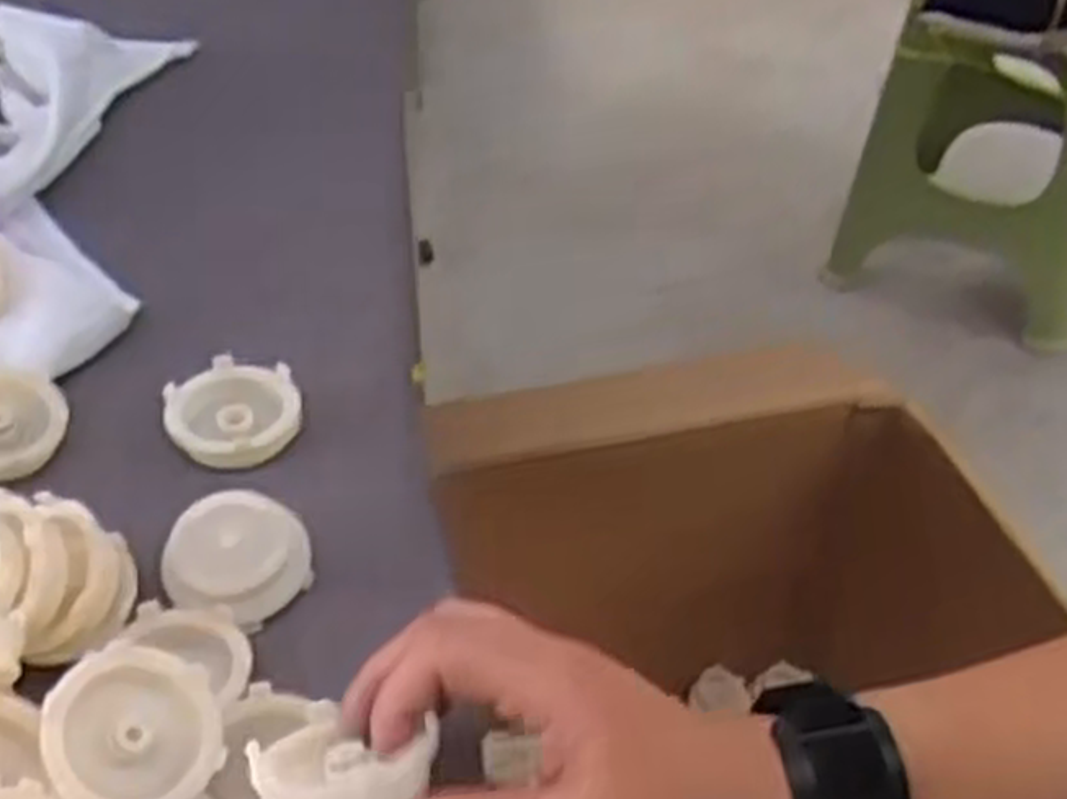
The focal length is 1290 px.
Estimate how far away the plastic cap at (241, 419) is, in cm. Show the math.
Opposite edges: (162, 412), (303, 412)
Physical span ≈ 5.8 cm
Span in the image = 303 - 162 = 141 px
Depth = focal length * physical span / span in the image = 1290 * 5.8 / 141 = 53.1 cm
